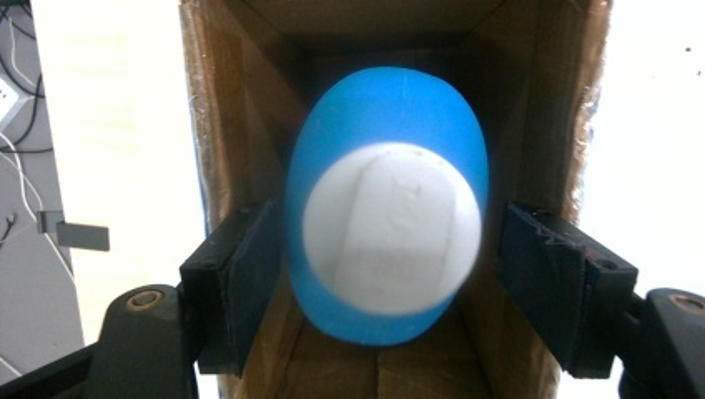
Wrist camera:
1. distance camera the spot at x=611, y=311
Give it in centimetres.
6.5 cm.
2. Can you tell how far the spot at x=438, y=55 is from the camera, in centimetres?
22.5 cm.
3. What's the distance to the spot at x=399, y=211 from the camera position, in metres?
0.070 m.
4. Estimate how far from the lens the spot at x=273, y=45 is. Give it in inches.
5.6 in.
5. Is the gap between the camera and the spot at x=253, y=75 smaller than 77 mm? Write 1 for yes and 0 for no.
0
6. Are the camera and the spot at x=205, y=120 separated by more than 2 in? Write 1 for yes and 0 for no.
1
